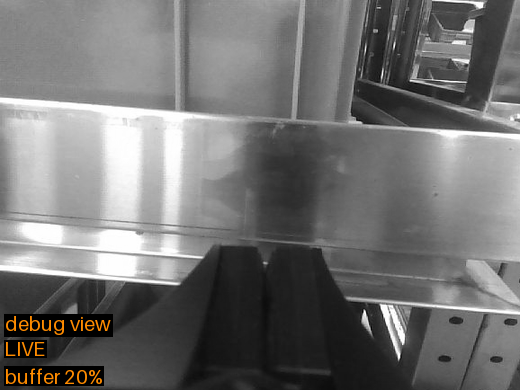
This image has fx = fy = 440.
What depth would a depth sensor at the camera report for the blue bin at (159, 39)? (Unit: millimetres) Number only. 239
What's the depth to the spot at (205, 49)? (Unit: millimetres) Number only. 240
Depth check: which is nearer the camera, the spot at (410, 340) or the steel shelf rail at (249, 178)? steel shelf rail at (249, 178)
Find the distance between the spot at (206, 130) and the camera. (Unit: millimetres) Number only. 221
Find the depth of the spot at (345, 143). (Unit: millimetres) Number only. 219
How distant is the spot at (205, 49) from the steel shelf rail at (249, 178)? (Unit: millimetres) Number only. 76
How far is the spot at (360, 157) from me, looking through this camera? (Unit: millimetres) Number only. 221
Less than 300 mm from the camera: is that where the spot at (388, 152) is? Yes.
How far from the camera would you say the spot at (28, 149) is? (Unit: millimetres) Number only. 233
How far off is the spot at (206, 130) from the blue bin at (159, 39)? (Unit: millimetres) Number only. 61
